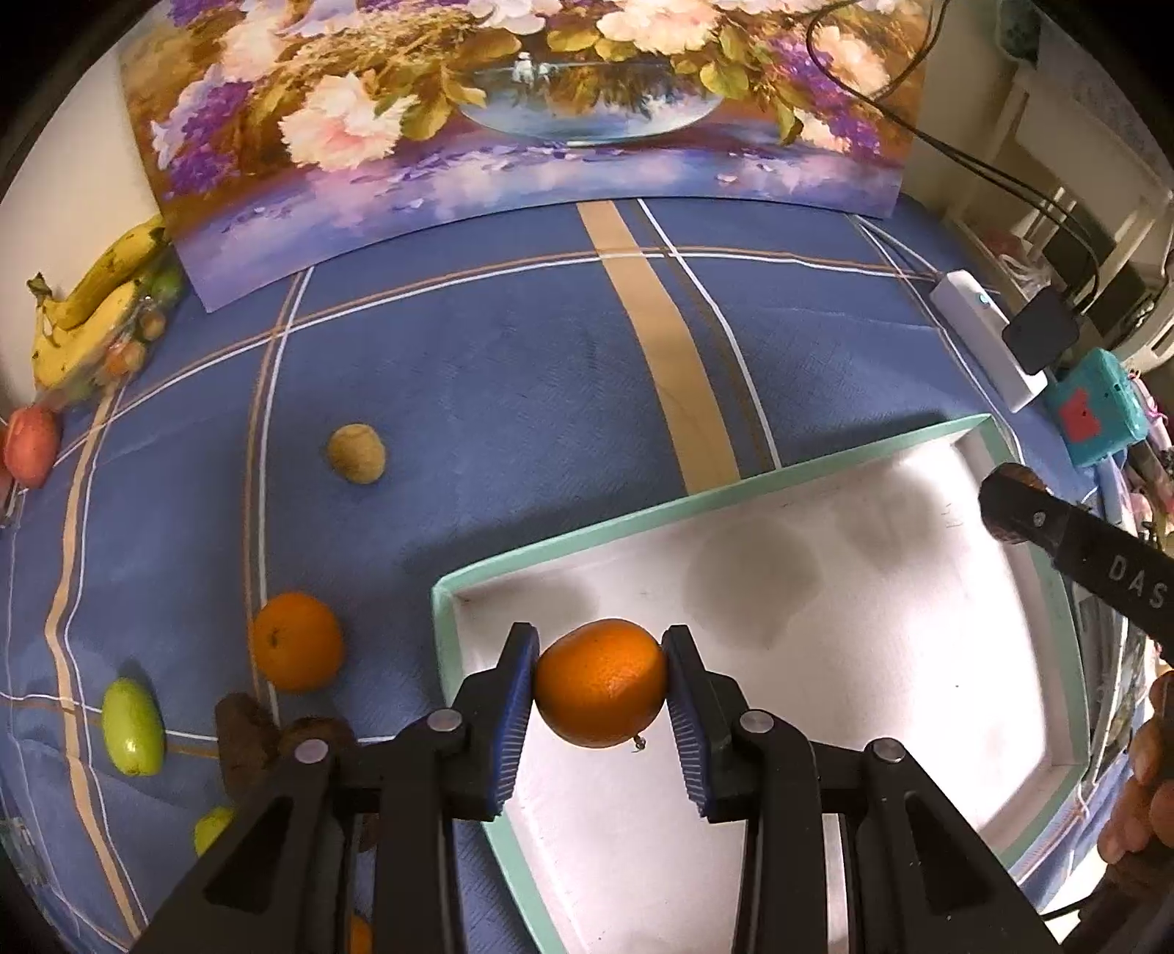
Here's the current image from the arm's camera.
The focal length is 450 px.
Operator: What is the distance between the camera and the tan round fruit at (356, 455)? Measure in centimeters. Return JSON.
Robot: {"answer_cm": 16.1}
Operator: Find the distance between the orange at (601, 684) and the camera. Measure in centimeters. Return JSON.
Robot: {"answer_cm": 9.3}
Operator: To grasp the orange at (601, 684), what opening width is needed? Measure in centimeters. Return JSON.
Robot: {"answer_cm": 3.1}
